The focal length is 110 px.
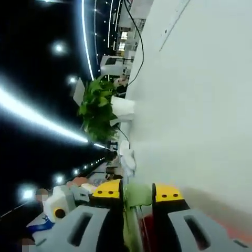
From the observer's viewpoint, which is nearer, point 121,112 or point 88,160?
point 121,112

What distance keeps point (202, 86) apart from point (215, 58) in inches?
1.44

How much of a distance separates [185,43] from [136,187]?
0.696 ft

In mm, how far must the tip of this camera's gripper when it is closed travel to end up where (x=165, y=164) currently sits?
67

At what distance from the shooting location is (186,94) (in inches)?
5.11

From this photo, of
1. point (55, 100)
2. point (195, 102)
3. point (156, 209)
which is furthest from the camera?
point (55, 100)

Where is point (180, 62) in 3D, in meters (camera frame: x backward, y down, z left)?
(-0.140, -0.103, -0.083)

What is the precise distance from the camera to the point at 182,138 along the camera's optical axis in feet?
0.438

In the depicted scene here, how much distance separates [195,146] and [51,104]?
348.5 centimetres

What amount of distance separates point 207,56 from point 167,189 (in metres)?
0.143

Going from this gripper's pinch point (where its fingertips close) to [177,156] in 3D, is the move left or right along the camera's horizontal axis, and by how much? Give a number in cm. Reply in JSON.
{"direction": "right", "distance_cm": 4.2}

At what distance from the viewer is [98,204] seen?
0.063 metres

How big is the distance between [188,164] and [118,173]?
3.802 ft

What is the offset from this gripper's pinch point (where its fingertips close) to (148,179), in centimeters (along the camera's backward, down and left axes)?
(-14.4, 8.2, -2.7)

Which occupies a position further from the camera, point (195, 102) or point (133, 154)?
point (133, 154)

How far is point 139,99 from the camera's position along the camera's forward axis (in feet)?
1.634

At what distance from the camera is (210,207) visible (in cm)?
6.0

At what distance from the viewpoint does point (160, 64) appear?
0.237 metres

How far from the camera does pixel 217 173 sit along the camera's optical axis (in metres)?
0.065

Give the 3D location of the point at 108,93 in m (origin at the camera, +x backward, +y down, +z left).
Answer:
(-0.520, -0.158, 0.085)

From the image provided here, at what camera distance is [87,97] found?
0.501 meters

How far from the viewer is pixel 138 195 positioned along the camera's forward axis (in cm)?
9.2

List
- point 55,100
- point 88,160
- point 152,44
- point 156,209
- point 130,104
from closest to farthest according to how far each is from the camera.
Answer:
point 156,209 → point 152,44 → point 130,104 → point 55,100 → point 88,160

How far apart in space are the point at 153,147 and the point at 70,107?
4019 mm

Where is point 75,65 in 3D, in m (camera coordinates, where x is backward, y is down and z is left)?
(-3.367, -2.205, 1.917)

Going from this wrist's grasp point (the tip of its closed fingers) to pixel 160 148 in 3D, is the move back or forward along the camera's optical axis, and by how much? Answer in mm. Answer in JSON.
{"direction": "forward", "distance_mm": 86}

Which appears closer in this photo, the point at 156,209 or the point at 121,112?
the point at 156,209
